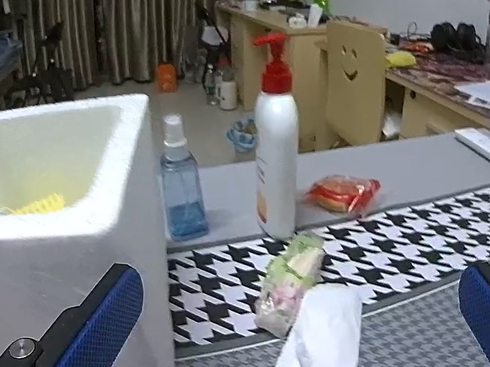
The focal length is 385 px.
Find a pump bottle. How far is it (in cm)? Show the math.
Location: (275, 145)
Opposite edges: (256, 136), (298, 134)
Apparent span = √((298 - 256)² + (136 - 134)²) = 42 px
Physical span ≈ 3.9 cm
Distance = focal length × physical span / apparent span = 385 × 3.9 / 42 = 35.8 cm
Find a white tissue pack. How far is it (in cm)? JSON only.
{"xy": [320, 349], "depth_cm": 24.8}
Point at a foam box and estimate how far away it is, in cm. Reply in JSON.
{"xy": [35, 219], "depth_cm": 13.7}
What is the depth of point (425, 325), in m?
0.287
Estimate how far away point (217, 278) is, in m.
0.333
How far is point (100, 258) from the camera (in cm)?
14.1
